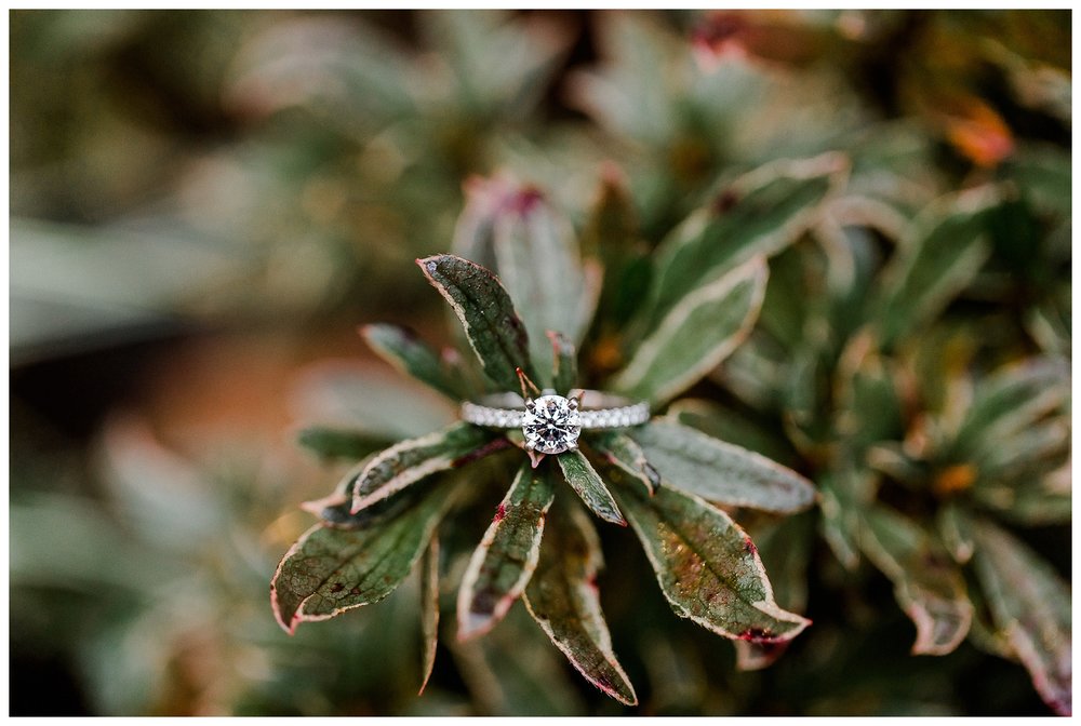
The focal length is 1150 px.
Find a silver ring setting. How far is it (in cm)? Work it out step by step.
Pixel: (555, 415)
Endpoints: (462, 417), (648, 415)
Apparent size = √((648 − 462)² + (417 − 415)²) = 186 px
Physical size ≈ 2.0 cm
Distance from the camera = focal length × physical size / apparent size = 1150 × 2.0 / 186 = 12.4 cm
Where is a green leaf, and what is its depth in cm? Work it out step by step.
Pixel: (576, 604)
Endpoints: (552, 518), (615, 699)
Apparent size = √((615 − 552)² + (699 − 518)²) = 192 px
Physical size ≈ 2.0 cm
Distance from the camera = focal length × physical size / apparent size = 1150 × 2.0 / 192 = 12.0 cm
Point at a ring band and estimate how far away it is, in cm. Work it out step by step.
Pixel: (587, 417)
Endpoints: (462, 411), (648, 411)
Apparent size = 648 − 462 = 186 px
Physical size ≈ 2.0 cm
Distance from the camera = focal length × physical size / apparent size = 1150 × 2.0 / 186 = 12.4 cm
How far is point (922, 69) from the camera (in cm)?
17.1
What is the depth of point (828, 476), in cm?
14.4
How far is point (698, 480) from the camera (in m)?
0.125
